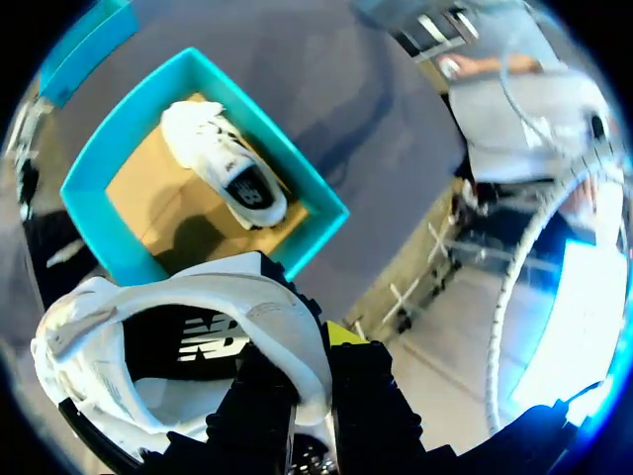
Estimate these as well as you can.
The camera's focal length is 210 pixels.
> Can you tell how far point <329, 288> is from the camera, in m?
0.459 metres or so.
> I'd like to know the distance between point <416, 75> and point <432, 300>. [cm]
Best guess: 177.4 centimetres.
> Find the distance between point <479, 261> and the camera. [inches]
Estimated at 58.0 inches.
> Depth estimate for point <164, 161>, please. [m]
That's 0.295 metres.
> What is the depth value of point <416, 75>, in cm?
The camera is 46.6 centimetres from point <416, 75>.
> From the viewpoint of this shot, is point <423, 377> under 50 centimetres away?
Nope.
